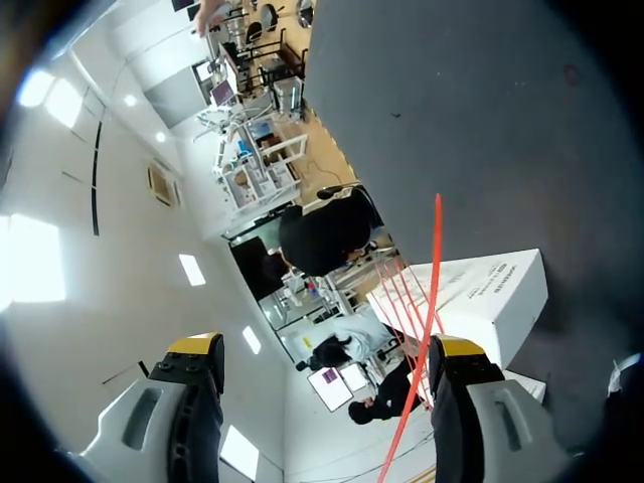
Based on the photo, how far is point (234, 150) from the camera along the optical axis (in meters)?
4.001

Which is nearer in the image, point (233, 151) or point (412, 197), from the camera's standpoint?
point (412, 197)

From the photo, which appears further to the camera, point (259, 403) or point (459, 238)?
point (259, 403)

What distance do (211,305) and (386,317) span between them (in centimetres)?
382.9

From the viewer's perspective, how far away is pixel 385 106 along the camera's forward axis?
24.1 cm

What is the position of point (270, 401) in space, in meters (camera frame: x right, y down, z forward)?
(-1.093, 2.989, 3.156)

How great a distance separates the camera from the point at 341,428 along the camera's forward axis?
7.705 ft

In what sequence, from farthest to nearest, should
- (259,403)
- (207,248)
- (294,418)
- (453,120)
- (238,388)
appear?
1. (207,248)
2. (294,418)
3. (259,403)
4. (238,388)
5. (453,120)

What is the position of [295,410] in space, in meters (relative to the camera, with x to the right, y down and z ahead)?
(-0.639, 3.288, 3.288)

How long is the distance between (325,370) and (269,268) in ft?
4.879

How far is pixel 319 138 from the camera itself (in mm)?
2384

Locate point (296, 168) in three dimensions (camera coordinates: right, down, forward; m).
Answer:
(-0.634, -1.591, 4.130)

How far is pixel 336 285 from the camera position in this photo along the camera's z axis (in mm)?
1850

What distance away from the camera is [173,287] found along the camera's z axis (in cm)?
235.7

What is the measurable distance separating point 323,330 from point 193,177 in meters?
5.280

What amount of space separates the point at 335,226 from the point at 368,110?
109.5cm

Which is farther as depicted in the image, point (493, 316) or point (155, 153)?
point (155, 153)

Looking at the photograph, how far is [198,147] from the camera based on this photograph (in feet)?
13.691

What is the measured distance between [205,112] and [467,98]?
329.8 cm

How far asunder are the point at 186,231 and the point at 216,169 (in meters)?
2.111

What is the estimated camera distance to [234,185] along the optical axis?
427.5 cm

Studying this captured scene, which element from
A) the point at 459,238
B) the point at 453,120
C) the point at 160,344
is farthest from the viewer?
the point at 160,344

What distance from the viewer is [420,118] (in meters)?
0.204
